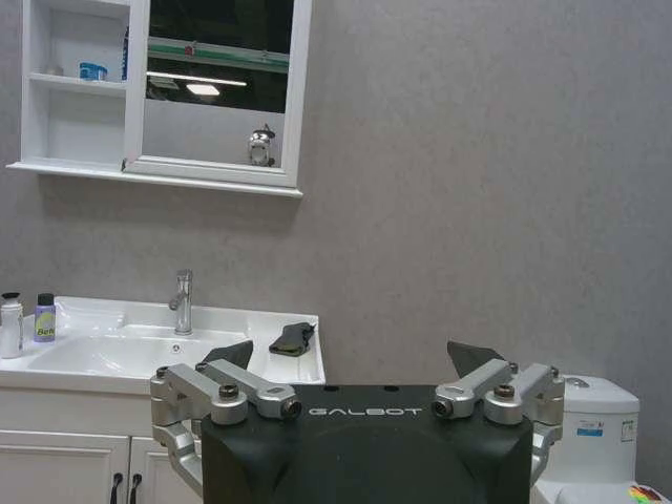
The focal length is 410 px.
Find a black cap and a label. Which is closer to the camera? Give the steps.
Black cap: at (45, 299), depth ≈ 96.6 cm
Label: at (589, 427), depth ≈ 110.4 cm
Compare the depths: 96.6 < 110.4
Closer to the camera: black cap
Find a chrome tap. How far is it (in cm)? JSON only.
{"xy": [181, 303], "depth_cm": 110.6}
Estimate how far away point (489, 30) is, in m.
1.162
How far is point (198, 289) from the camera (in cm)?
120.1
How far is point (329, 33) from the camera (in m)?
1.124
